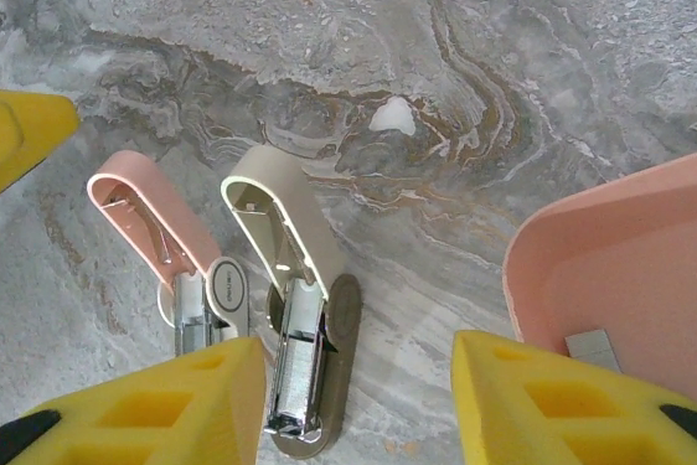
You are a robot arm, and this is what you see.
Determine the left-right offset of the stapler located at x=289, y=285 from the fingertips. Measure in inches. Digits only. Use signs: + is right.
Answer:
-0.9
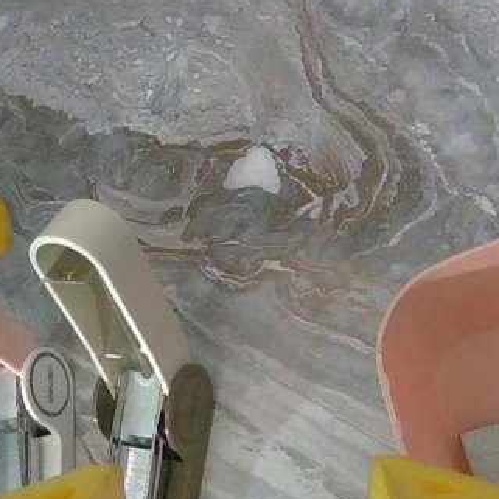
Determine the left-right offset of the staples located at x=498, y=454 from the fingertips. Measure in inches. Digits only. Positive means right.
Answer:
2.4
